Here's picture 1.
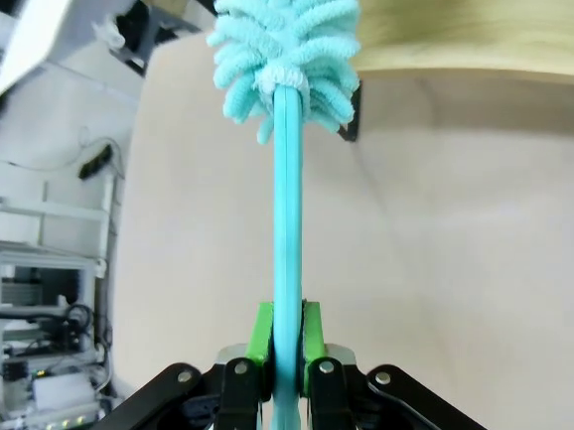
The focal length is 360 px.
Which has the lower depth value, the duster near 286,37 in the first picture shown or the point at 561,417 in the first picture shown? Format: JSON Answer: {"answer": "duster near 286,37 in the first picture shown"}
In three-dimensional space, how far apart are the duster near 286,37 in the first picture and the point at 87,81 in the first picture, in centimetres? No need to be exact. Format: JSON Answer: {"answer_cm": 158}
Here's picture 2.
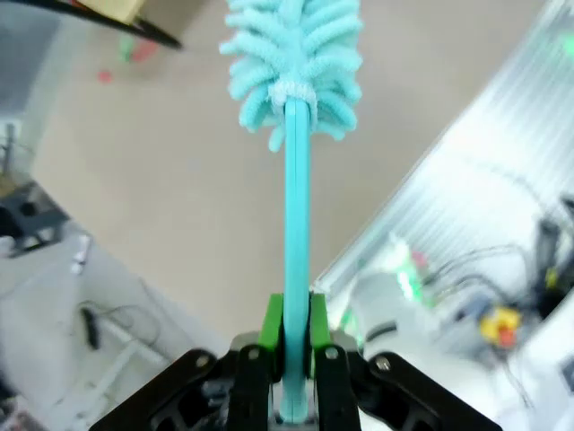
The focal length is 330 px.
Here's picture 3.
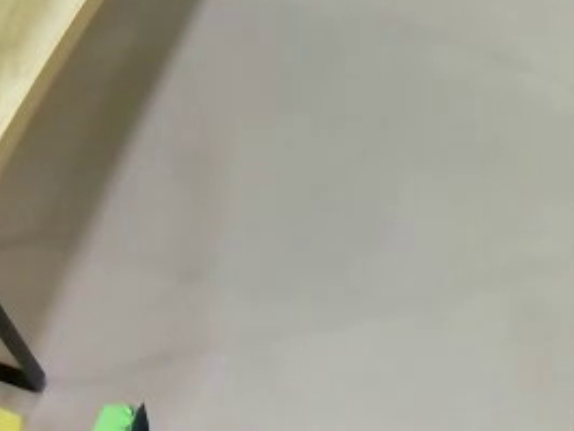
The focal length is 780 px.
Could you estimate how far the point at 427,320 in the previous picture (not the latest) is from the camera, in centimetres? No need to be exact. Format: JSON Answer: {"answer_cm": 57}
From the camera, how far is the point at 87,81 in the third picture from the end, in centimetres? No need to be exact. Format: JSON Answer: {"answer_cm": 133}
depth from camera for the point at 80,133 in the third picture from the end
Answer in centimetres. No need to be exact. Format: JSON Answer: {"answer_cm": 222}
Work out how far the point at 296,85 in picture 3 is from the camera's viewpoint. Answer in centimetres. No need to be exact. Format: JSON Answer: {"answer_cm": 58}
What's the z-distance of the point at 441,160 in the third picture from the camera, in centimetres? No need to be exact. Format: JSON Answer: {"answer_cm": 54}
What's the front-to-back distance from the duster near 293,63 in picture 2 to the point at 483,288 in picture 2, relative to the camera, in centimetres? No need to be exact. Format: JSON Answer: {"answer_cm": 52}
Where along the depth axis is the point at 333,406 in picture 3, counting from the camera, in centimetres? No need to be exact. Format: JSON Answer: {"answer_cm": 44}
